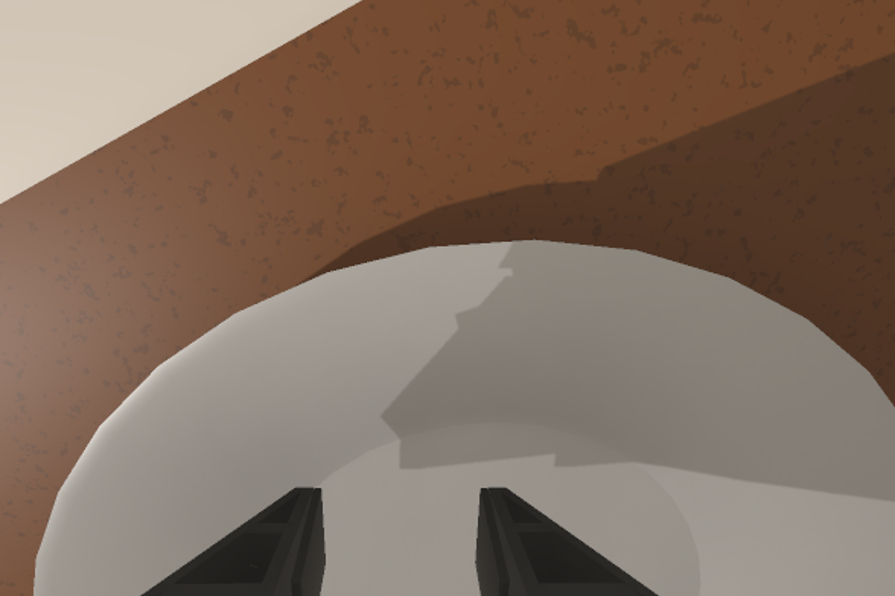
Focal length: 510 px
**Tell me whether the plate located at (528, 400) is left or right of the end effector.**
The plate located at (528, 400)? right.

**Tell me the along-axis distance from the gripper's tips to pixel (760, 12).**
About 2cm.

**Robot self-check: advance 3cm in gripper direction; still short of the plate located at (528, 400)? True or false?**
false

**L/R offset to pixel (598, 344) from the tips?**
Just about 3cm to the right.

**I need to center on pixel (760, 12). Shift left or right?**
Should be right.

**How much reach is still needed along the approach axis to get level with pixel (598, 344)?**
About 1cm, forward only.

